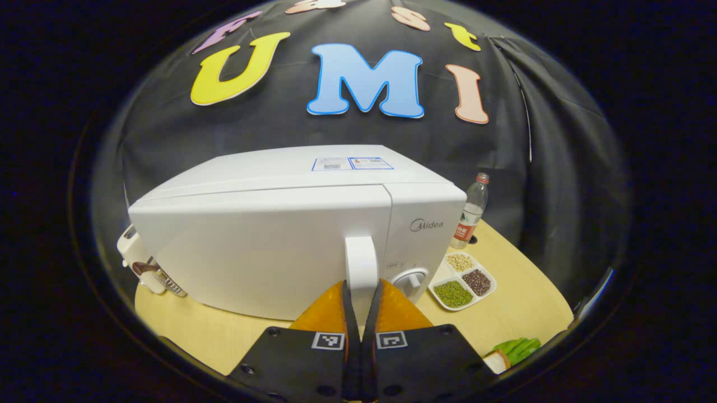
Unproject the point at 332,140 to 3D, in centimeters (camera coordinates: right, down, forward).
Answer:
(-7.4, -20.9, 47.9)

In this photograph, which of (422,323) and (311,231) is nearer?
(422,323)

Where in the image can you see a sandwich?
(512,352)

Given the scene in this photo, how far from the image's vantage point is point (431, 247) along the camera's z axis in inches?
6.26

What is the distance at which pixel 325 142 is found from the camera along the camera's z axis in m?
0.48

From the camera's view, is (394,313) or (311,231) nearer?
(394,313)

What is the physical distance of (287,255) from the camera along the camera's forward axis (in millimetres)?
137

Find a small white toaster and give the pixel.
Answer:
[140, 263]

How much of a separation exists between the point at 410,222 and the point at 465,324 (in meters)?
0.30

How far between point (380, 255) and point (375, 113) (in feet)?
1.55

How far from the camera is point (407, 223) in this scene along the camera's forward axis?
5.47 inches

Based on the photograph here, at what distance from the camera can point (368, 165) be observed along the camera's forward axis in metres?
0.20

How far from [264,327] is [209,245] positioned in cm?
22.0

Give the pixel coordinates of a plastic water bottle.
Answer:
(469, 212)

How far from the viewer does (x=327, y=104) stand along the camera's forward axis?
1.416ft

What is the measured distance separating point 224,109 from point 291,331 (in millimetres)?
585

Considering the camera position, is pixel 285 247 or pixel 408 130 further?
pixel 408 130

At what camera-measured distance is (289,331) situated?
0.06 meters

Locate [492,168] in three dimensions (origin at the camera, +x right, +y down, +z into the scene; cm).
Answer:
(54.3, -17.0, 56.2)

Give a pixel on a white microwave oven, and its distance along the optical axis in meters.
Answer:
(269, 234), 0.125 meters

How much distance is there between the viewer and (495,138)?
518 millimetres
